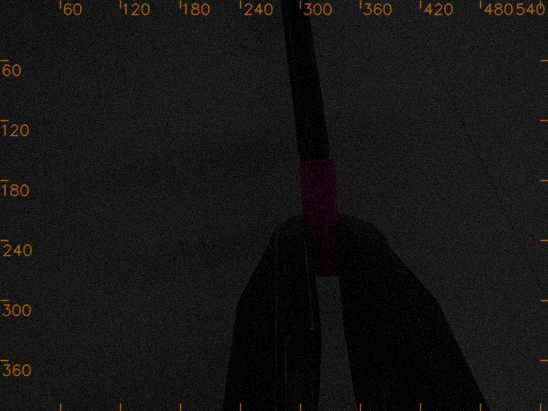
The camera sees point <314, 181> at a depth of 0.091m.
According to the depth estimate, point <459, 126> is 0.226m from the camera.
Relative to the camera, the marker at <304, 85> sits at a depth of 0.094m.
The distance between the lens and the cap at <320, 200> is 0.091m.
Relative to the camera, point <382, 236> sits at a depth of 0.076m.
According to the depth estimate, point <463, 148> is 0.221m from the camera.
